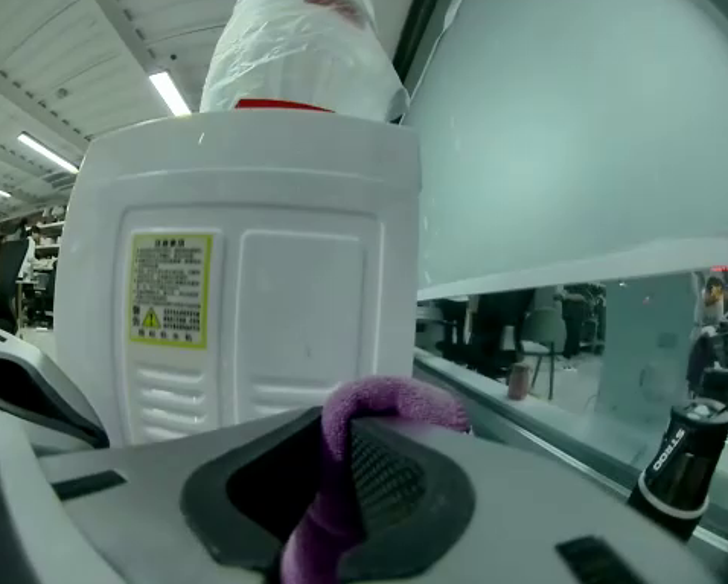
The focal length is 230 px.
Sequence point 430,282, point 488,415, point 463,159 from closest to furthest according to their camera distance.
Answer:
point 488,415, point 463,159, point 430,282

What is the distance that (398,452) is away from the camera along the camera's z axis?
2.58 inches

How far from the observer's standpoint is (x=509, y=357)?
1.370 m

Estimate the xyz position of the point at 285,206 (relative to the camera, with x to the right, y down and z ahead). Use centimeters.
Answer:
(-4.5, -5.0, 12.4)

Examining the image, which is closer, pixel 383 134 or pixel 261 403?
pixel 261 403

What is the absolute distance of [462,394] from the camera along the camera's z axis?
2.552 ft

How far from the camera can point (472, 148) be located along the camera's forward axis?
27.43 inches

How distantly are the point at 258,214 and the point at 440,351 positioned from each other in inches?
72.15

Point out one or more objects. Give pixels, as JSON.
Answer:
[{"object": "purple cloth", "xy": [323, 511]}]

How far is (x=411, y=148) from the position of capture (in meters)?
0.142

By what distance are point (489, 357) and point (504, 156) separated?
1272 mm

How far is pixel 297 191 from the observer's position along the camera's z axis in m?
0.125

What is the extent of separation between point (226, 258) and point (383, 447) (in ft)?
0.394

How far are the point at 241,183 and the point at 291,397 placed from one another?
129 mm

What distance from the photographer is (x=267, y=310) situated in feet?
0.392

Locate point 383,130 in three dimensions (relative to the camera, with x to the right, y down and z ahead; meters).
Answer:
(0.015, -0.109, 0.138)

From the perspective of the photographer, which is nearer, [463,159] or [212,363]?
[212,363]

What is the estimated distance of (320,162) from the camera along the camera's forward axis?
0.422 ft
